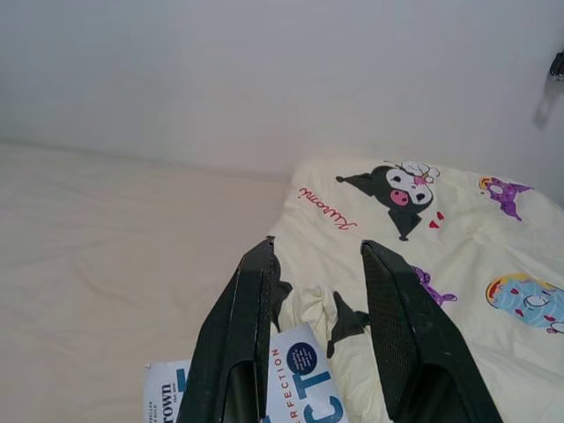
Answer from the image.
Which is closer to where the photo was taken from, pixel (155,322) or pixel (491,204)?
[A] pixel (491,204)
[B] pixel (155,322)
[B]

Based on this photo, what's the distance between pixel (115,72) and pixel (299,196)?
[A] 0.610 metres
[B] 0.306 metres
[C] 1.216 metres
[A]

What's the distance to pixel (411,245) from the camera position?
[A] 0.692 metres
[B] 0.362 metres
[A]

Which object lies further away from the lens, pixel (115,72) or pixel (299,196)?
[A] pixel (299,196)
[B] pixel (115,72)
[B]

